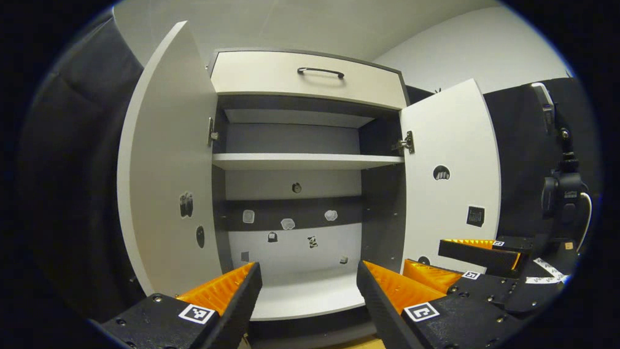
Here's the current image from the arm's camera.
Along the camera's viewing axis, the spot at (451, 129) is 259 mm out.
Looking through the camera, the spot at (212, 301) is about 73 mm away.
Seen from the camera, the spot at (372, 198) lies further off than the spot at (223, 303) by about 443 mm.
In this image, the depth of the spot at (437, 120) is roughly 291 mm.
